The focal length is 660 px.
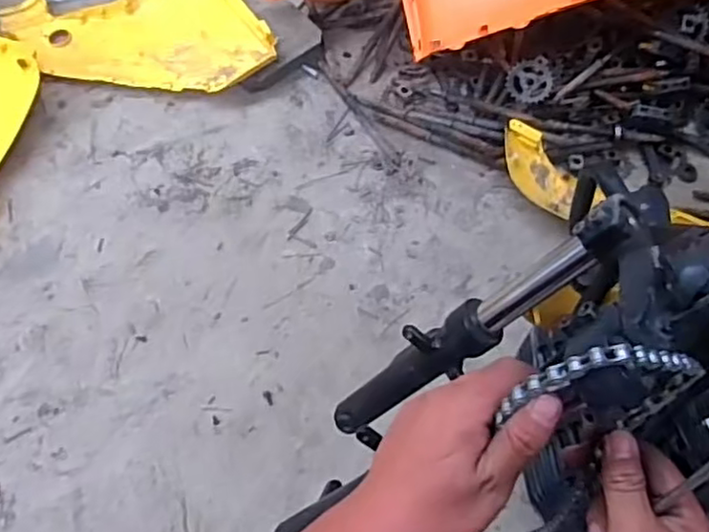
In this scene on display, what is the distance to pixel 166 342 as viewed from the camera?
1.042 meters

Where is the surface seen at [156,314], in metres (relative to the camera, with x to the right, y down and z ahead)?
(-0.306, 0.072, 1.066)

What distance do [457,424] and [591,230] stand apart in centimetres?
16.7

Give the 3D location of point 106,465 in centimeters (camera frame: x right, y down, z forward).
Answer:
(-33.6, 27.0, 95.1)

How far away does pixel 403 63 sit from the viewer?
130.7cm

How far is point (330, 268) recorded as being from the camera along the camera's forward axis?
1094 mm

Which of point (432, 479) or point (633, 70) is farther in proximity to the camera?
point (633, 70)

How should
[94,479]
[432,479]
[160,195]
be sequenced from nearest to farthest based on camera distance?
[432,479], [94,479], [160,195]

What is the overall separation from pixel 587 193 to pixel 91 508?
29.74 inches

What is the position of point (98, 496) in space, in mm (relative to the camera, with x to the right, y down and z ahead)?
(-337, 304, 930)

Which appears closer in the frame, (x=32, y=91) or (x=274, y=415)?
(x=274, y=415)

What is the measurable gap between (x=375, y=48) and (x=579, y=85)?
1.352 ft

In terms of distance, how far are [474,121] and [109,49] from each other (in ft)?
2.411

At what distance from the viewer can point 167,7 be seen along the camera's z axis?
1347mm

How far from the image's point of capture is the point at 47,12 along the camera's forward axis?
1.392 m

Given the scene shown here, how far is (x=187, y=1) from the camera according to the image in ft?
4.404

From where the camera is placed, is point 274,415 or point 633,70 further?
point 633,70

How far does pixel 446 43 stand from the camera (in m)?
1.242

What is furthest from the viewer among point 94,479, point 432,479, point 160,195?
point 160,195

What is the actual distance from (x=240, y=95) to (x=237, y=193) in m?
0.229

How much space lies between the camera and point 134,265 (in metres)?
1.107

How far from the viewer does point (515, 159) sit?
1.127 meters

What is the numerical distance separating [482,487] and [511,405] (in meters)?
0.047
